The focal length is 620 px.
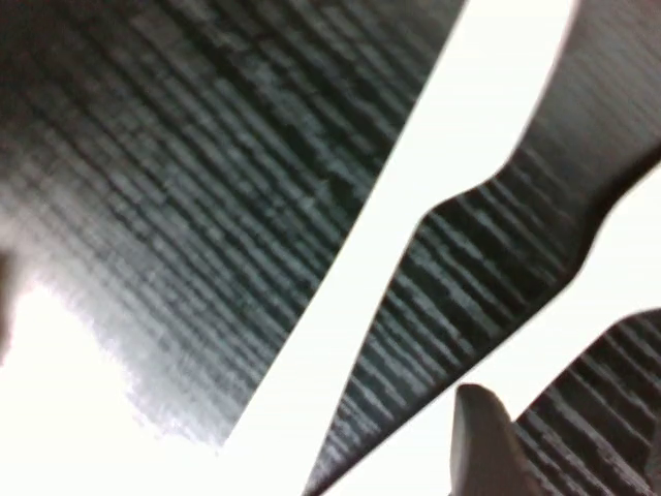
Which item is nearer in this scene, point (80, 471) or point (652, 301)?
point (652, 301)

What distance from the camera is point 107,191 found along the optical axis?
153 mm

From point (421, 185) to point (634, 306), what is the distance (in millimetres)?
55

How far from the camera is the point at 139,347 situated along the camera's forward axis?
0.512 ft

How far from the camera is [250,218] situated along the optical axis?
15.1 centimetres

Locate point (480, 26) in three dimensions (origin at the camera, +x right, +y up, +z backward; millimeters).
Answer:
(33, 52, -139)

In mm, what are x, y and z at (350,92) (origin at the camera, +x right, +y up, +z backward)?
(5, 39, -144)

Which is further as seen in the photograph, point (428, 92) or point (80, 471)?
point (80, 471)

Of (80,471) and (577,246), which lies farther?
(80,471)

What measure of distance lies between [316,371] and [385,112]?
0.064m

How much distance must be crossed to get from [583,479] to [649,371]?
31 millimetres

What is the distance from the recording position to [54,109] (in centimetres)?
15.1

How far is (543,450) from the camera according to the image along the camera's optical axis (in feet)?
0.500

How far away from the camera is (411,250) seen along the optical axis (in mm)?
147

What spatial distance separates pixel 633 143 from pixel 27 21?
14.1 centimetres

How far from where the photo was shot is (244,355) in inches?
6.14

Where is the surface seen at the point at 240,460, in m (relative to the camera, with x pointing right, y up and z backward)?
(-0.022, -0.050, -0.158)

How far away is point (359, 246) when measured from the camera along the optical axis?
14.7cm

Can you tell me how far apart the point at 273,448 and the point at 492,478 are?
0.083m

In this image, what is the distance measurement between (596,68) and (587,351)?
0.064 metres

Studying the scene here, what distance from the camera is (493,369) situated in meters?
0.149
